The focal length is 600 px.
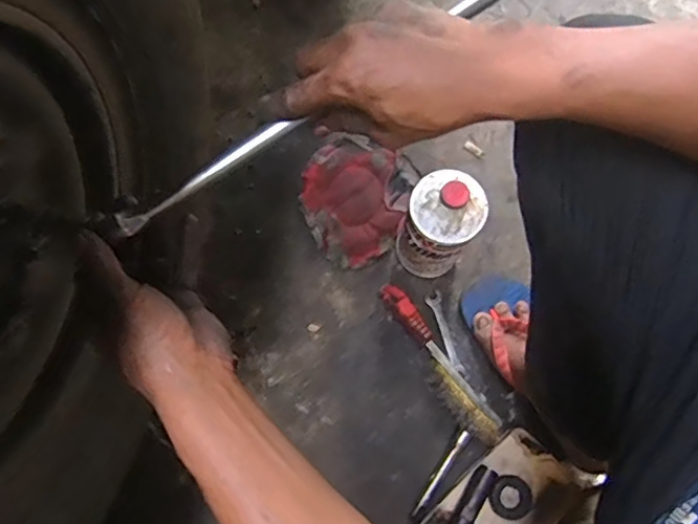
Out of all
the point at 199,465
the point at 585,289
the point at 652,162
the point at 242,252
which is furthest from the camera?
the point at 242,252

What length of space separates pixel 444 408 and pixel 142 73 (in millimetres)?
518

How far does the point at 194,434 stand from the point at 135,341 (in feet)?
0.21

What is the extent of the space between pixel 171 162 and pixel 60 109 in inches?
5.20

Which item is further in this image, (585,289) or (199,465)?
(585,289)

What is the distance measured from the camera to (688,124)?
1.134 ft

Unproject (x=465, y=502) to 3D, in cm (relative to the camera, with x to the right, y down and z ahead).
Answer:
(14.4, 29.6, 74.0)

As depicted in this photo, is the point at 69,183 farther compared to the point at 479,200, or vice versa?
the point at 479,200

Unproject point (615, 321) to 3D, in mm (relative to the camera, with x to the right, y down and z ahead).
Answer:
(195, 43, 441)

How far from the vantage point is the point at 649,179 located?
1.331ft

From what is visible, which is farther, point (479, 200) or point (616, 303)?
point (479, 200)

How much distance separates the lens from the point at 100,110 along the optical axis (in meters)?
0.50

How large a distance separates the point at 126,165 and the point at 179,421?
288 mm

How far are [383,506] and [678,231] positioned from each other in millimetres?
493

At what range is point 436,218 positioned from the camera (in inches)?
25.47

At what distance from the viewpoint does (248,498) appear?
1.090 ft

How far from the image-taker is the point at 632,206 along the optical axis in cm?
41.3

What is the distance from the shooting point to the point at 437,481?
0.74 m

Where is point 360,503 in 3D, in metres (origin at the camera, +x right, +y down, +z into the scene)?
(0.013, 0.294, 0.734)

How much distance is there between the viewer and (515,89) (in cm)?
35.4

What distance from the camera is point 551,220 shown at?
445 mm

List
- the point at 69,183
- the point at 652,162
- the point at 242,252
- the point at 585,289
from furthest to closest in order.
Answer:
1. the point at 242,252
2. the point at 69,183
3. the point at 585,289
4. the point at 652,162

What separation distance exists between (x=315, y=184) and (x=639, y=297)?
1.634ft
